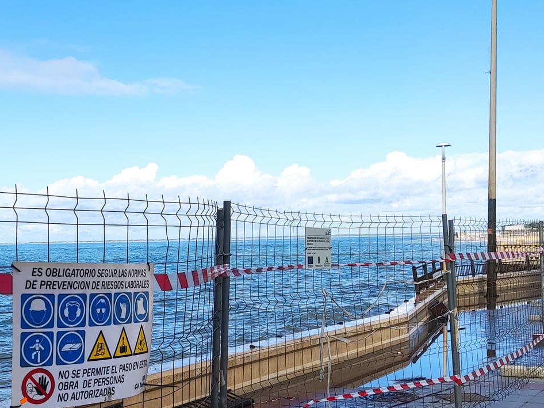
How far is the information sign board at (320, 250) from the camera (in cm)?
691.4
